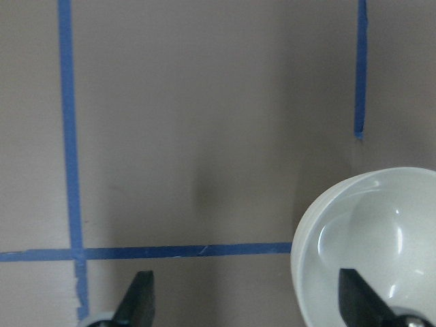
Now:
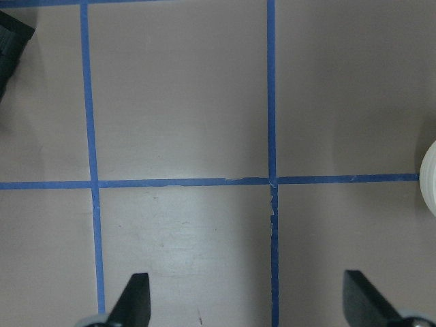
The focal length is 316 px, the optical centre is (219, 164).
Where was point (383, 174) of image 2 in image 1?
[247, 243]
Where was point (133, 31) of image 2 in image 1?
out of view
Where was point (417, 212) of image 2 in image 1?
[296, 299]
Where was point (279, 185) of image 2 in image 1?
[88, 261]
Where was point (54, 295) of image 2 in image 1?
out of view
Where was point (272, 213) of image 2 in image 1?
[78, 305]
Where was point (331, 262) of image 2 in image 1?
out of view
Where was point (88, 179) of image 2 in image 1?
out of view
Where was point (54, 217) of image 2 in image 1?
out of view
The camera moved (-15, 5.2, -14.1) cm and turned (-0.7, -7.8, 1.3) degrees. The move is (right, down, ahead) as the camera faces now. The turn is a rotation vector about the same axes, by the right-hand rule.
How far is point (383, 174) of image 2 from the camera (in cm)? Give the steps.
Match in image 1: (247, 243)
Lens distortion: small
Without the rotation = (247, 243) rotated by (0.7, 7.8, -1.3) degrees = (293, 239)
Disparity in x = 293 - 383 = -90 px
Pixels from centre = 293 - 219 = 74 px
Depth = (focal length · move right - pixels from centre · move ahead) / disparity = (316 · (-15) - 74 · (-14.1)) / (-90) = (-4740 - (-1043.4)) / (-90) = -3696.6 / (-90) = 41.1 cm
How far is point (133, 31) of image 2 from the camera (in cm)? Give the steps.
Match in image 1: out of view, so can't triangulate
Estimated depth ≈ 40.7 cm
